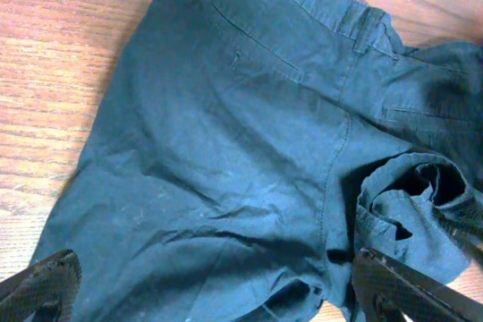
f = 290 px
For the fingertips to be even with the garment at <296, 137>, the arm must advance 0.207 meters.
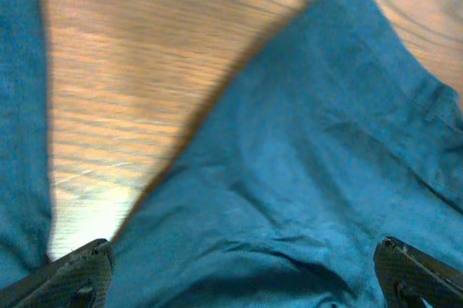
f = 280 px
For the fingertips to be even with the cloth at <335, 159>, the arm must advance 0.198 meters.
